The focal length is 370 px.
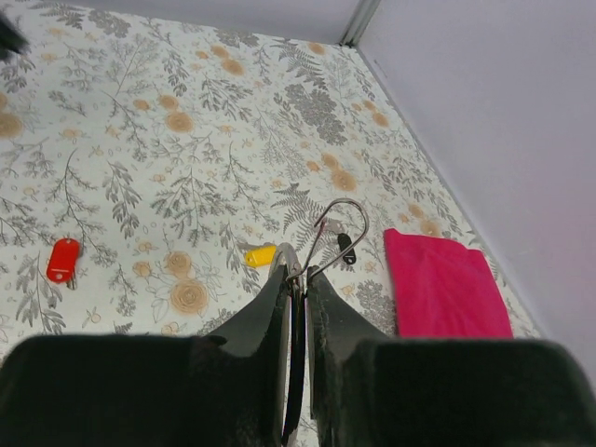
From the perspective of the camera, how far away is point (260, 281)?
437 millimetres

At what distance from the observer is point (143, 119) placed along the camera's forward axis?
1.620 ft

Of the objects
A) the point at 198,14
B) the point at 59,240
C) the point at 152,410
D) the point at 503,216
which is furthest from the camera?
the point at 198,14

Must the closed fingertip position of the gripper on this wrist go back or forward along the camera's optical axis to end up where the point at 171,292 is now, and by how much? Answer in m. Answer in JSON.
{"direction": "forward", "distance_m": 0.238}

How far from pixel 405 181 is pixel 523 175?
19.3 centimetres

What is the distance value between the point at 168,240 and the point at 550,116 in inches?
23.28

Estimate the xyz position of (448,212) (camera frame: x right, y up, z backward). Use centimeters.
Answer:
(26.8, 2.7, -66.3)

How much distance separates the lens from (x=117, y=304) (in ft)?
1.184

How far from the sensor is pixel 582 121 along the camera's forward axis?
529 millimetres

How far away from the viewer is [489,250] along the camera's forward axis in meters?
0.659

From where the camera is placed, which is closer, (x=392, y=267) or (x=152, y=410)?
(x=152, y=410)

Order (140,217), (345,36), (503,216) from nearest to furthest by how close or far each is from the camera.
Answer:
(140,217) → (503,216) → (345,36)

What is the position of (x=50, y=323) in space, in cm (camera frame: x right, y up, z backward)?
(-22.9, -8.8, -32.9)

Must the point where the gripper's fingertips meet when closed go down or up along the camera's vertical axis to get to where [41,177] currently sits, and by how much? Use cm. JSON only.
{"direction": "up", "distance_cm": 7.4}

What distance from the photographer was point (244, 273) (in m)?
0.435

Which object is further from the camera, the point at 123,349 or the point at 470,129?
the point at 470,129

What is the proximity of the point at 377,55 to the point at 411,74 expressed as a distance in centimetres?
11.9

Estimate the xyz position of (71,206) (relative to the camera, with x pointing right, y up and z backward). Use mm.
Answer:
(-250, 23, -393)

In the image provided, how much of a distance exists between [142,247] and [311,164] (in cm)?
29.1

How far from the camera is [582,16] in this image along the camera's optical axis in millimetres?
513

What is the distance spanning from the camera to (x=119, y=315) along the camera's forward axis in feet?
1.167

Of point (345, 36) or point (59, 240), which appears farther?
point (345, 36)

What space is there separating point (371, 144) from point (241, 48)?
0.298 meters

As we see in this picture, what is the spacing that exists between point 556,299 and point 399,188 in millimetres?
313

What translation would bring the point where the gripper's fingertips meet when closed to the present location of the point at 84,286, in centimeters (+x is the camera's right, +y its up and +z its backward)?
(-21.3, -3.9, -20.7)

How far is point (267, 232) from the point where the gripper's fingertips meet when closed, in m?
0.333

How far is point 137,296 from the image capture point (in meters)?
0.372
